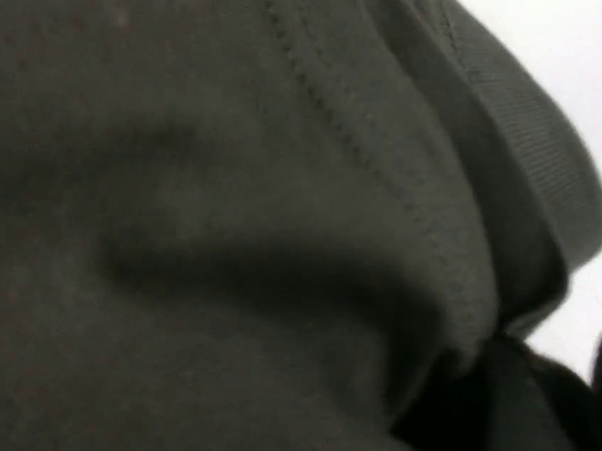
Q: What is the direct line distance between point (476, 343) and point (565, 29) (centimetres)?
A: 14.1
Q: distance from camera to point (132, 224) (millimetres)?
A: 109
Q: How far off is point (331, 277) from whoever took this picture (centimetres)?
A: 11.3
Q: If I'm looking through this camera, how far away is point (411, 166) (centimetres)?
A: 12.0
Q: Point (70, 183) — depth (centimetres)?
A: 10.9
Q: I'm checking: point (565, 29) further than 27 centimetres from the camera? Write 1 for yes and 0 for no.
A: 0
